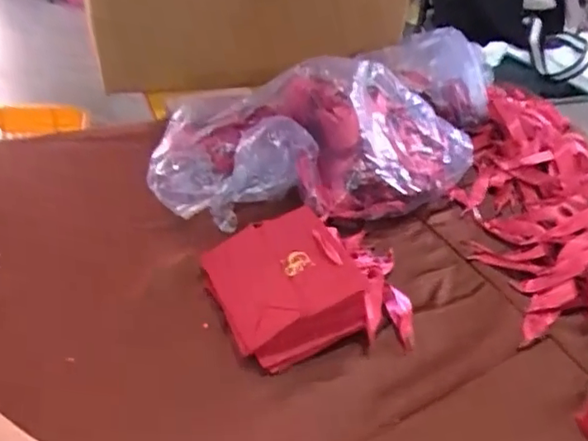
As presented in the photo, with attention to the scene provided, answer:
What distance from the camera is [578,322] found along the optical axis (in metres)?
0.684

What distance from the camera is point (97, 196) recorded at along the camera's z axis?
29.76 inches

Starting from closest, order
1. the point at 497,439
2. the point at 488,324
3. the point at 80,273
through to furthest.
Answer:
1. the point at 497,439
2. the point at 488,324
3. the point at 80,273

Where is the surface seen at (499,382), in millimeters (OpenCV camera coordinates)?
(214, 169, 616)

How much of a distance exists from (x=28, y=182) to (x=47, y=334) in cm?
21.1

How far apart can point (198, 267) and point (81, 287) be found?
0.174m

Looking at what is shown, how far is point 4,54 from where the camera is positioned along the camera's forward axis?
1940 millimetres

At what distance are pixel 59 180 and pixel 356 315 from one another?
1.435 feet

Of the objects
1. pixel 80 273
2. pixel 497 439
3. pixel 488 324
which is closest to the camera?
pixel 497 439

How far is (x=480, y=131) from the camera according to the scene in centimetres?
101.5

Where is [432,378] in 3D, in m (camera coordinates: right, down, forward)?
(0.142, 0.162, 0.606)

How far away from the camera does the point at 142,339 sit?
68.4cm

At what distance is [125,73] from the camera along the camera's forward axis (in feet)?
3.496

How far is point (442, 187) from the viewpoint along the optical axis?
0.839m

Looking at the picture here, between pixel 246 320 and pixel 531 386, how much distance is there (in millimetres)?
305

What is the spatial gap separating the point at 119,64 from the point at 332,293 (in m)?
0.659

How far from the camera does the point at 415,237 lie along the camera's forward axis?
2.556 feet

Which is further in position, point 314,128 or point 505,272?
point 314,128

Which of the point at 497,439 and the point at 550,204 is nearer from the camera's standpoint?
the point at 497,439

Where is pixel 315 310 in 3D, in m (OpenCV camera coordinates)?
(0.022, 0.094, 0.621)

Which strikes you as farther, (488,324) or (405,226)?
(405,226)

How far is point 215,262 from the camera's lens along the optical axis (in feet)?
2.183

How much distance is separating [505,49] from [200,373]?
122.0 centimetres
